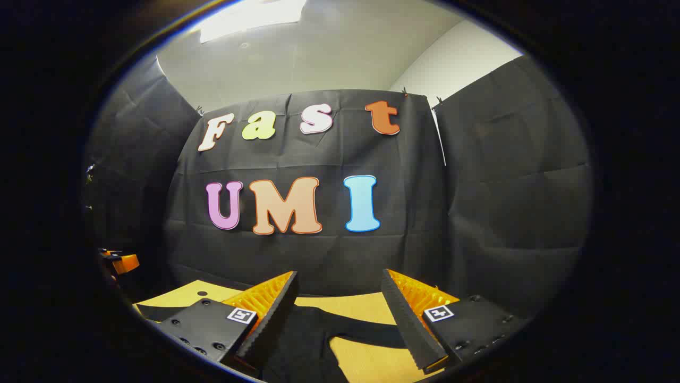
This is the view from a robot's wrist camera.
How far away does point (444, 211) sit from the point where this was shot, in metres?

Approximately 0.852 m

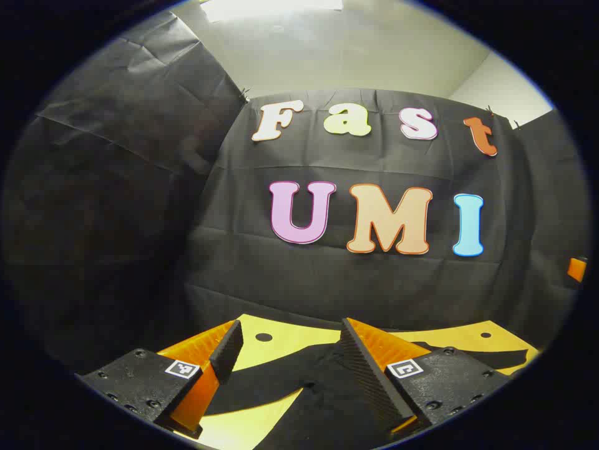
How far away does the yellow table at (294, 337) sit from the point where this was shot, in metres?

Approximately 0.521 m

